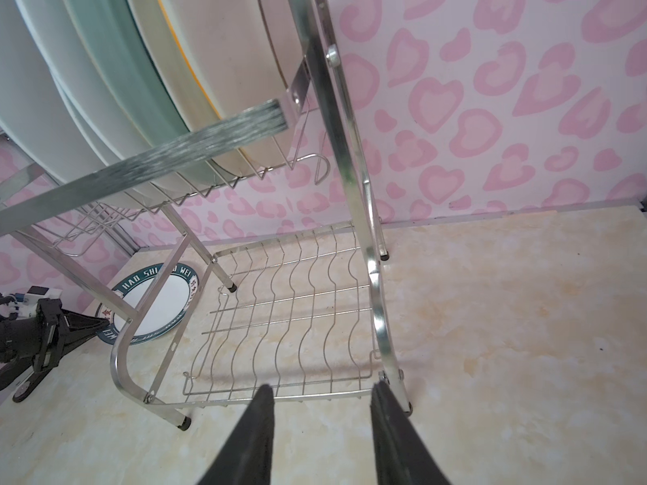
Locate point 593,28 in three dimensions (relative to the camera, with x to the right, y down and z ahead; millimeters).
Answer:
(309, -230, 317)

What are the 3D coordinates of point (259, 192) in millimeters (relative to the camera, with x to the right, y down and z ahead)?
(-142, -103, 600)

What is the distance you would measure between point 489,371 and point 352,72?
415 millimetres

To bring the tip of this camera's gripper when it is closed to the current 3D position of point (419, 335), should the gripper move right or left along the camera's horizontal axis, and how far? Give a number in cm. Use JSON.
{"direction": "right", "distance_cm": 13.2}

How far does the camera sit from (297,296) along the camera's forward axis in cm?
48.3

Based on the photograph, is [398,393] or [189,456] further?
[189,456]

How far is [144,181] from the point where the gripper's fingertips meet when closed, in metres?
0.119

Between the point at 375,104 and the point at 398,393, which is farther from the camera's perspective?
the point at 375,104

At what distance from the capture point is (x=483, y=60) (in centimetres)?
36.0

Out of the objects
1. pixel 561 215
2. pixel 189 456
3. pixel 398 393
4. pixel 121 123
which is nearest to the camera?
pixel 121 123

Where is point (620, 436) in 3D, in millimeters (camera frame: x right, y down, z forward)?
(268, 164, 246)

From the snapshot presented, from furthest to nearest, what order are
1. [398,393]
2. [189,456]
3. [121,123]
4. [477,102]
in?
1. [477,102]
2. [189,456]
3. [398,393]
4. [121,123]

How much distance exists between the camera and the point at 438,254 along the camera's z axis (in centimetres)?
45.0

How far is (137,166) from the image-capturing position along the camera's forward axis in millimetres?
123

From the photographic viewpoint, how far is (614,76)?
1.110 ft

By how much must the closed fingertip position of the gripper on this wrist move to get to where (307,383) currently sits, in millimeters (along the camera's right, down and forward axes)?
(-20, 129, 273)

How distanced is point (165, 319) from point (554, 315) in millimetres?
633

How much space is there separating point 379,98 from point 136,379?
0.604 metres

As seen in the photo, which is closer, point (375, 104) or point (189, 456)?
point (189, 456)

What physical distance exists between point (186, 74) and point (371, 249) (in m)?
0.178

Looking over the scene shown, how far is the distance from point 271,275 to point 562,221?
1.619 feet

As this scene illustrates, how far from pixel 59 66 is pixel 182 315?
0.484 meters

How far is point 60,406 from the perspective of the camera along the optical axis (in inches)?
19.02

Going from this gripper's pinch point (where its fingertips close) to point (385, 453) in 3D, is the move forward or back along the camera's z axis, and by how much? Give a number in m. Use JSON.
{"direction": "back", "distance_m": 0.022}

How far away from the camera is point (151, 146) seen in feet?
0.501

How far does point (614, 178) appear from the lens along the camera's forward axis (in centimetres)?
41.4

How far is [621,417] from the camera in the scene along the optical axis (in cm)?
25.4
